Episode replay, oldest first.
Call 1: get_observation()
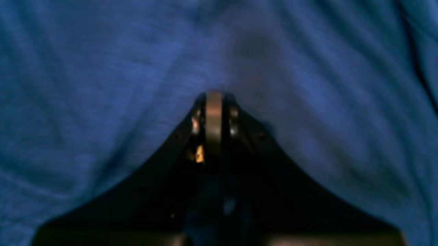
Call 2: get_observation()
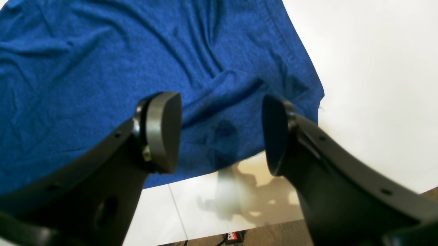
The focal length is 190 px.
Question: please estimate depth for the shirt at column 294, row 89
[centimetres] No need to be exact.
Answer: The shirt at column 294, row 89 sits about 18cm away.

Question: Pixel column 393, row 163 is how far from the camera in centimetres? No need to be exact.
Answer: Maybe 17cm.

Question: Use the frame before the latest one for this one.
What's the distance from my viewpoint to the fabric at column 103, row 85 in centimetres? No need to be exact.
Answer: It's roughly 13cm from the lens.

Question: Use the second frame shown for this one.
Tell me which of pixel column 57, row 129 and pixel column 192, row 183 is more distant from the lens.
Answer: Pixel column 57, row 129 is deeper.

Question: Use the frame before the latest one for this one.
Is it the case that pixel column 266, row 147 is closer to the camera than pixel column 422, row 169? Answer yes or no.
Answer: yes

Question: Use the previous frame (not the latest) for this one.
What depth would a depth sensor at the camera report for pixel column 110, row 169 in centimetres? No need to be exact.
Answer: That's 13cm.

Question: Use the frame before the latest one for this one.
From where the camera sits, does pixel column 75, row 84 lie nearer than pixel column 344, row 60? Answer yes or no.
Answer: no

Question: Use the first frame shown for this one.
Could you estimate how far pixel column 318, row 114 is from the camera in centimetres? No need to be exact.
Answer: Depth: 12cm.

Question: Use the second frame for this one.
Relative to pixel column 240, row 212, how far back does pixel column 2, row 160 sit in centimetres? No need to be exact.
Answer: It's 7cm farther away.

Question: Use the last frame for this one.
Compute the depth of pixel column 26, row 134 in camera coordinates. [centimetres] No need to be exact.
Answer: That's 26cm.

